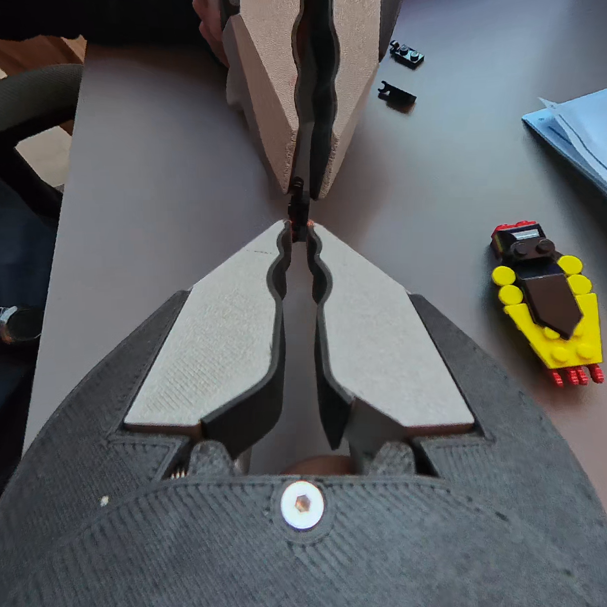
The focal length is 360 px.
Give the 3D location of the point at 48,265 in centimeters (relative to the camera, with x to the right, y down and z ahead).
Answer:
(-20.5, -3.3, 28.3)

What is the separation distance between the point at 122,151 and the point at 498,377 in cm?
24.9

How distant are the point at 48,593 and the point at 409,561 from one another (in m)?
0.04

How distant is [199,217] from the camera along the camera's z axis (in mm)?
198

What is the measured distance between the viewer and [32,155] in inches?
54.18

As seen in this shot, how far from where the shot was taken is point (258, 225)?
188 millimetres

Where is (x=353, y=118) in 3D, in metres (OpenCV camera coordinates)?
(0.020, -0.077, 0.140)

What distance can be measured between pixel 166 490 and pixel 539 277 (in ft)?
0.47

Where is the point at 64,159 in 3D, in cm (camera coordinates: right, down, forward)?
(-93.3, -56.7, 131.9)

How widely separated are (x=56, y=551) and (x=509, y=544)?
0.06 meters

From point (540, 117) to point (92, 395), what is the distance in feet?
0.71

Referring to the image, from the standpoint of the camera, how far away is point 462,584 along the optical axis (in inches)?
1.88

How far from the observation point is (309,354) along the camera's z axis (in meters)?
0.16

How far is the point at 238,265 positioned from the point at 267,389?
45mm

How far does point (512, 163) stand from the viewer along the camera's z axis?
0.17 metres

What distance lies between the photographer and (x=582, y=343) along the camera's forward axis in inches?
5.15

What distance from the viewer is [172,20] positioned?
0.23 metres

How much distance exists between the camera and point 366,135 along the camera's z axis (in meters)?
0.19
